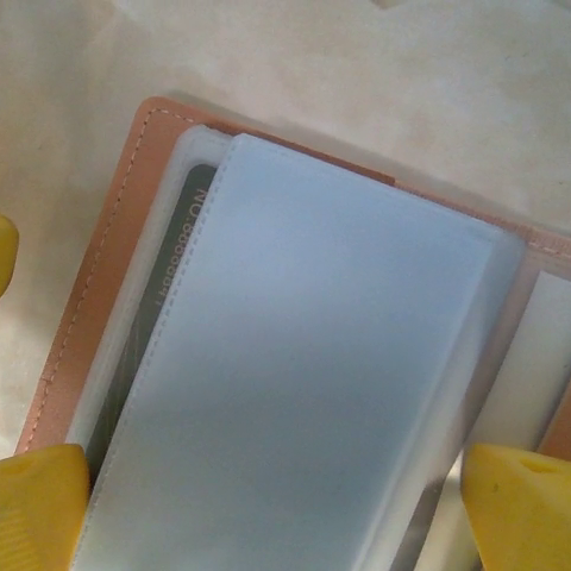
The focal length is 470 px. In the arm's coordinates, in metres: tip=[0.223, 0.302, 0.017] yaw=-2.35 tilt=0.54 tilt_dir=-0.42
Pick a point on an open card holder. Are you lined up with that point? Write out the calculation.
Open card holder: at (102, 297)
Where the gripper would land: (278, 467)
Error right in the picture ≈ -0.041 m
Error up in the picture ≈ 0.034 m
Picture right, in the arm's axes = (cos(yaw), sin(yaw)) = (cos(-2.35), sin(-2.35)) = (-0.703, -0.711)
Picture up, in the arm's axes = (-sin(yaw), cos(yaw)) = (0.711, -0.703)
Move = error right × picture right + error up × picture up = -0.041 × (-0.703, -0.711) + 0.034 × (0.711, -0.703) = (0.053, 0.005) m
Goal = tip + move = (0.223, 0.302) + (0.053, 0.005) = (0.276, 0.307) m
Length of the move = √(0.053² + 0.005²) = 0.053 m
Lined up (within 0.02 m)? 0.053 ≥ 0.02, so no
